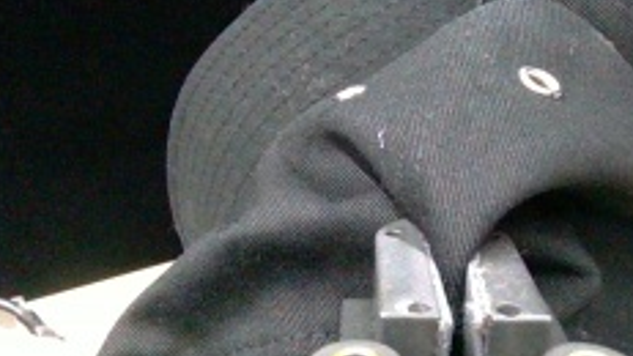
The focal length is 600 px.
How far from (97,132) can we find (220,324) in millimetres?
1176

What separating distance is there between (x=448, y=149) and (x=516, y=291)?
32 mm

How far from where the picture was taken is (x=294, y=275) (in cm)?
11.7

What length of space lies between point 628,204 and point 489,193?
34 millimetres

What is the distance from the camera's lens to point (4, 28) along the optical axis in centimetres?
107.2

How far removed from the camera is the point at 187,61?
4.068 ft

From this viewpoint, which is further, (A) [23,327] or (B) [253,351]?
(A) [23,327]

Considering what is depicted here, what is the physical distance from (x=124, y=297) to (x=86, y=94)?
0.67 metres

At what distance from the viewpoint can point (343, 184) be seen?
0.12 meters

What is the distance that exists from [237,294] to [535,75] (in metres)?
0.07

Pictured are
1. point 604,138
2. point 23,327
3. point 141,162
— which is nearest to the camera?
point 604,138

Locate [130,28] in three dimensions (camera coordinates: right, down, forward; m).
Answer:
(-0.340, -0.275, 1.166)

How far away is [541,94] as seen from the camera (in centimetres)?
11.5

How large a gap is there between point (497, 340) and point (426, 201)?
3.2 centimetres

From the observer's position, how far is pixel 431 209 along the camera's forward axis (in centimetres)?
10.2

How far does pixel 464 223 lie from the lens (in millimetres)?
97

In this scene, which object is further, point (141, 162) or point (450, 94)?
point (141, 162)

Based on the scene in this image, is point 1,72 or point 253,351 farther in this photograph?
point 1,72

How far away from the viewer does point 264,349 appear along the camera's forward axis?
109mm

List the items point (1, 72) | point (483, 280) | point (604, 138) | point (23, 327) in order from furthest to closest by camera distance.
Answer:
point (1, 72) > point (23, 327) > point (604, 138) > point (483, 280)

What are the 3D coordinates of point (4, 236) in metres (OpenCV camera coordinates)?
(-0.600, 0.117, 1.213)

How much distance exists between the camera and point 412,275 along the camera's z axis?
9.0cm

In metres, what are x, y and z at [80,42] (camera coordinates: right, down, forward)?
(-0.418, -0.241, 1.136)
